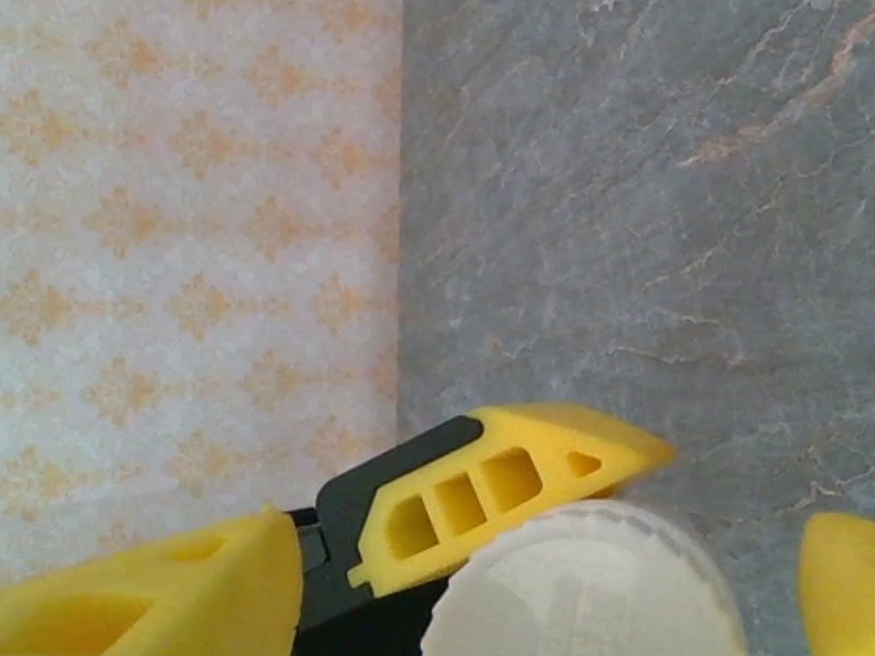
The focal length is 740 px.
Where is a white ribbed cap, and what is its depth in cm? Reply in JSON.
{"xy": [596, 617], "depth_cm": 9.0}
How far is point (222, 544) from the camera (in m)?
0.080
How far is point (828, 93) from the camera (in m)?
0.307
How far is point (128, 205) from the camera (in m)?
0.616
